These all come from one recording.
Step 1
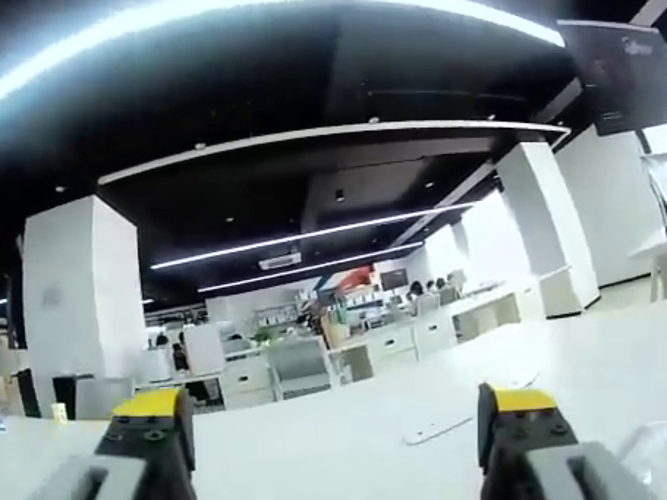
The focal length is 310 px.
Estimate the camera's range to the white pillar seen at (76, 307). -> I'd say 206 cm.
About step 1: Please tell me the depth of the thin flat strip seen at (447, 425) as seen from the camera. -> Close to 46 cm.
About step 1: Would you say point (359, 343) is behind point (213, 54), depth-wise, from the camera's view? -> Yes.
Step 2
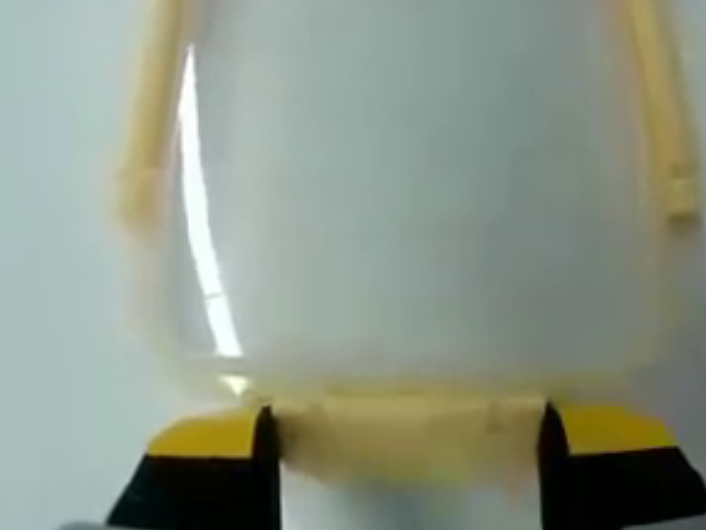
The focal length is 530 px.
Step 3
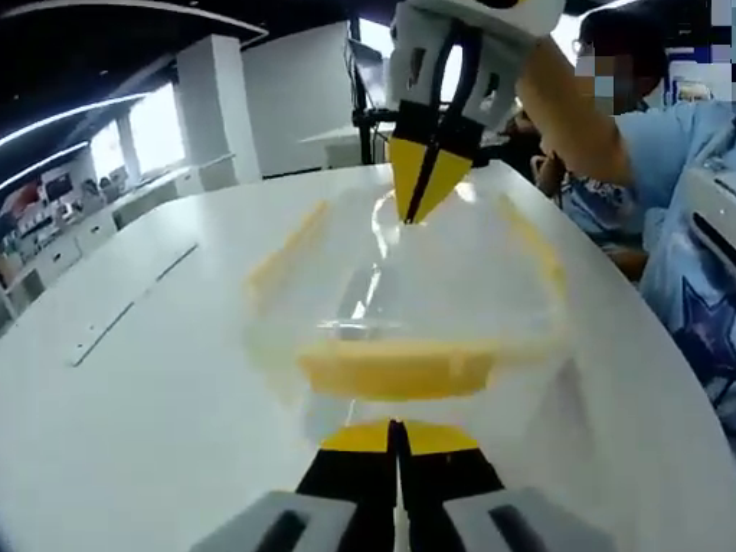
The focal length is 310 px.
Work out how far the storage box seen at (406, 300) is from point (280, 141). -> I'd say 495 cm.
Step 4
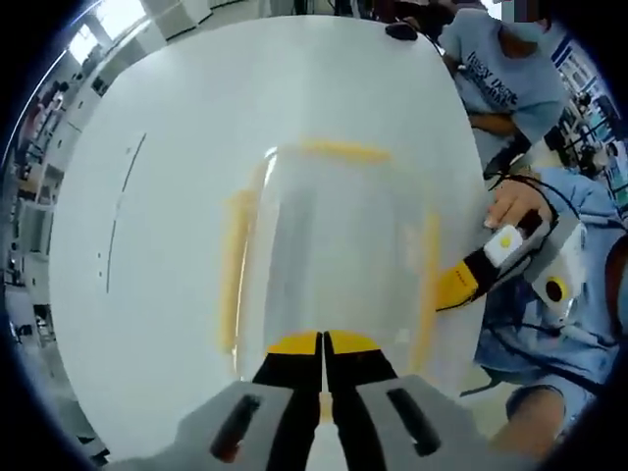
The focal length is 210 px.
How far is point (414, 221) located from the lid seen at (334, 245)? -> I'd say 9 cm.
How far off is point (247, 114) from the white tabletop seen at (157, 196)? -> Best guess: 17 cm.
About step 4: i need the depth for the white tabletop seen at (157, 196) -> Close to 22 cm.
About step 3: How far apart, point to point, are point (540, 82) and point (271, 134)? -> Close to 501 cm.
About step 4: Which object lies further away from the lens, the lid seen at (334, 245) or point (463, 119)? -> Point (463, 119) is the farther one.
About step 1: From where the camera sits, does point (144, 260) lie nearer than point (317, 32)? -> No.
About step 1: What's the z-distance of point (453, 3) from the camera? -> 142 cm from the camera.
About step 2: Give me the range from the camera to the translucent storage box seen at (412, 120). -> About 13 cm.
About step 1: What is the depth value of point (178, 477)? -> Somewhere near 6 cm.
